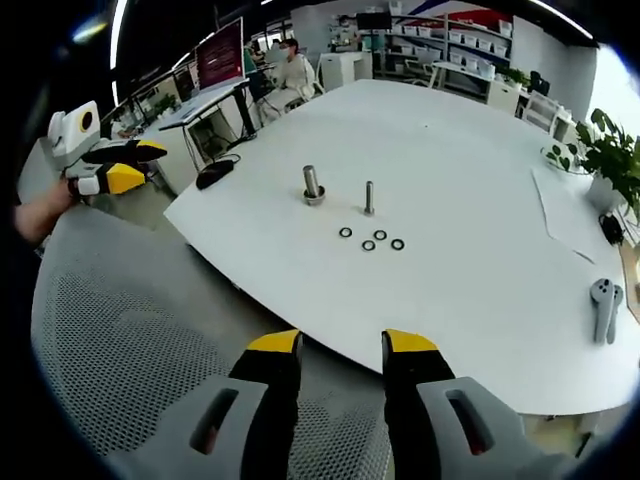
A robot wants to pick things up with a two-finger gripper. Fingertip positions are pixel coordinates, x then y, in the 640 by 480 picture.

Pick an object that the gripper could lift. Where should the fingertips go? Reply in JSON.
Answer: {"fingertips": [[301, 187], [322, 181]]}

